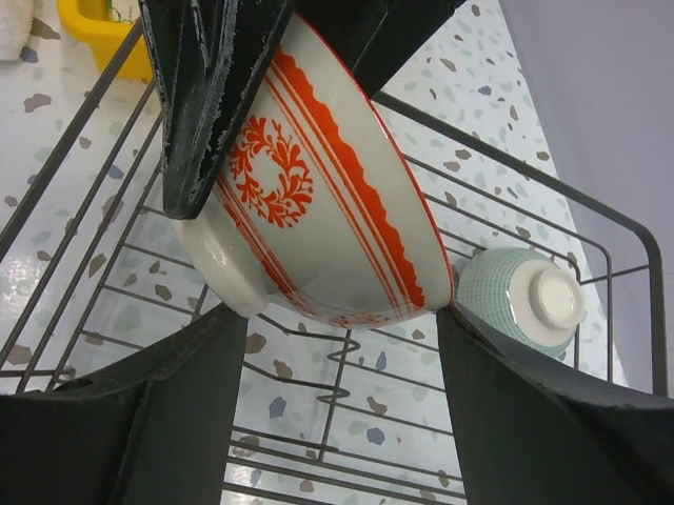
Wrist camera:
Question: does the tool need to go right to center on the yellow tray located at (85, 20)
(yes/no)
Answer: No

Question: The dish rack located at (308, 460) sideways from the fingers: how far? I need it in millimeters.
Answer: left: 26

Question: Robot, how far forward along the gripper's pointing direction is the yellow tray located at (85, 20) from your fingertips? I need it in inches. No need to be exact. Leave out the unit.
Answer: 8

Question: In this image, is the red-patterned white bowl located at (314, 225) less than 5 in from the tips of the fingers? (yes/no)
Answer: Yes

